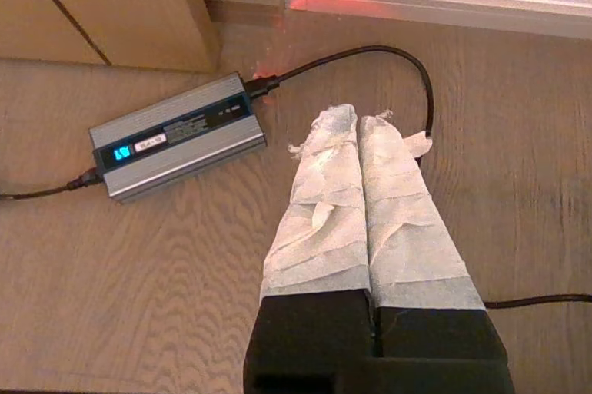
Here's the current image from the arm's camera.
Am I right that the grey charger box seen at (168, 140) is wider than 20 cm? Nope
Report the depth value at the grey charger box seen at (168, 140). 70 cm
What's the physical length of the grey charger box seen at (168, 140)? 23 cm
